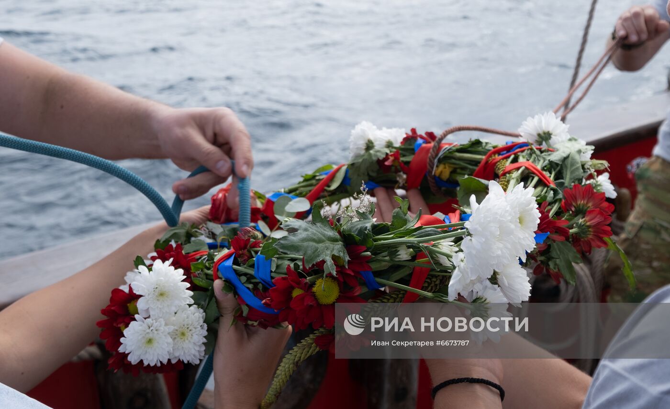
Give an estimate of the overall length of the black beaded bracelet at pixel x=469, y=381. Around 60 mm, longest side.
